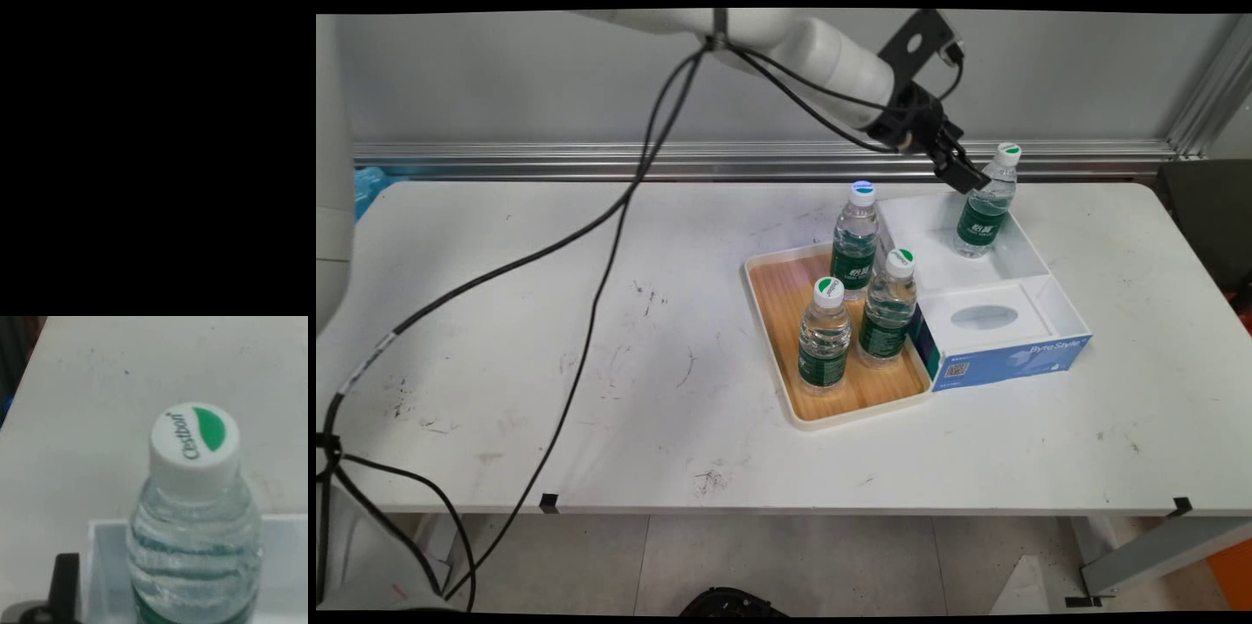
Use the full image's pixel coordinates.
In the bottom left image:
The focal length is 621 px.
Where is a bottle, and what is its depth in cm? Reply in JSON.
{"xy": [196, 542], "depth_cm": 24.4}
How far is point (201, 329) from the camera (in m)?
0.543
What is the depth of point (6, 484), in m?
0.463
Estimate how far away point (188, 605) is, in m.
0.265
